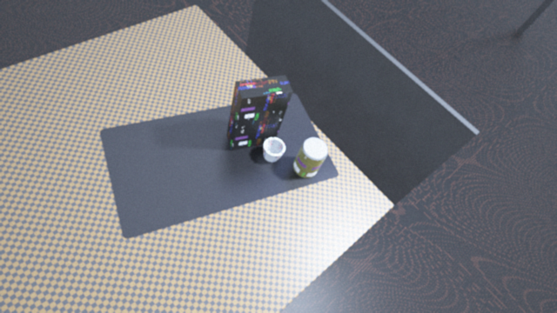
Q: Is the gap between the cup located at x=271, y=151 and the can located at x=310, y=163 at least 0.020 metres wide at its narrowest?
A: Yes
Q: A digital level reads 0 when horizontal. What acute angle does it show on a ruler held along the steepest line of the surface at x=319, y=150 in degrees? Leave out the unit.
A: 0
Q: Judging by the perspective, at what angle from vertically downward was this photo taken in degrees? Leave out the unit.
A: 34
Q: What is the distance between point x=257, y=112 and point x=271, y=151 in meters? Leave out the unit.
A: 0.180
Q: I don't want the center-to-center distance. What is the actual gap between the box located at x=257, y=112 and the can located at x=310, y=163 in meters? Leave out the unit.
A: 0.084
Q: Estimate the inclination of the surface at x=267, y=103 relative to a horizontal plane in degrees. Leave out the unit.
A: 90
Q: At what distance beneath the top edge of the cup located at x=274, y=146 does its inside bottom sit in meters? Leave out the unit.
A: 0.047
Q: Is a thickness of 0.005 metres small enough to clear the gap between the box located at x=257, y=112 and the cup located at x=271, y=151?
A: Yes
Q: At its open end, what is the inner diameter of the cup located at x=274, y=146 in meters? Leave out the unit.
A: 0.053
